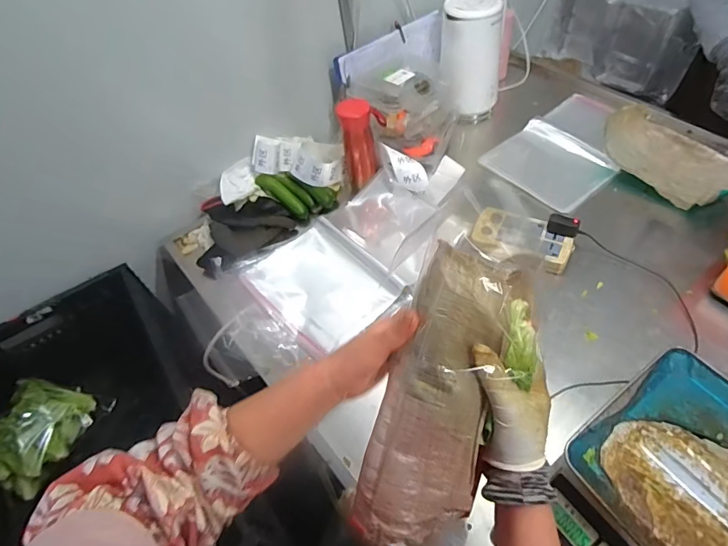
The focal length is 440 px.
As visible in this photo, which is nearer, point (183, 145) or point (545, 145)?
point (545, 145)

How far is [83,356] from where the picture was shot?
94.3 centimetres

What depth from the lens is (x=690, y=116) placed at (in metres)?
1.053

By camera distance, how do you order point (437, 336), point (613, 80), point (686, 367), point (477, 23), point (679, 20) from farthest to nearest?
point (613, 80)
point (679, 20)
point (477, 23)
point (686, 367)
point (437, 336)

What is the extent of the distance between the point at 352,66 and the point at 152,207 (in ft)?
2.084

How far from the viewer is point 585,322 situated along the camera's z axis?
71.2 cm

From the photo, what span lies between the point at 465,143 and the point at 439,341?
90.9 centimetres

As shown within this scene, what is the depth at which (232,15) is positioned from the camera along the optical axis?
871 millimetres

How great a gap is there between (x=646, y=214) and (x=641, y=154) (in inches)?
5.69

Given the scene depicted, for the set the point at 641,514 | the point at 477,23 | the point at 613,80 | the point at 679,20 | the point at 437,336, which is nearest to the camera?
the point at 437,336

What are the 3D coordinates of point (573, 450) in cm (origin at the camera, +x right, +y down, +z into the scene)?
(24.3, 20.5, 48.8)

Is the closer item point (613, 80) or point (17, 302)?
point (17, 302)

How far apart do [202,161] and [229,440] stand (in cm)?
97.6

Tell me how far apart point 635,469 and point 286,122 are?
3.319ft

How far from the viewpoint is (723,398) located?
0.504m

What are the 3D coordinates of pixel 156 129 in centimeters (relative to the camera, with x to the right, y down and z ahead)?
(-47.7, -33.4, 107.5)

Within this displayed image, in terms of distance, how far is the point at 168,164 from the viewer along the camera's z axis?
1.152 metres

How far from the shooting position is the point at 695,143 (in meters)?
0.923

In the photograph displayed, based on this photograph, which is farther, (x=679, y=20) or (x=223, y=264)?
(x=679, y=20)

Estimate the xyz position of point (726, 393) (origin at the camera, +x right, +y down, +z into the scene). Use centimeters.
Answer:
(45.1, 15.0, 50.5)

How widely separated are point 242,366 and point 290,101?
25.54 inches

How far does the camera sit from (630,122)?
0.934m

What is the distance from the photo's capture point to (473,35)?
36.98 inches
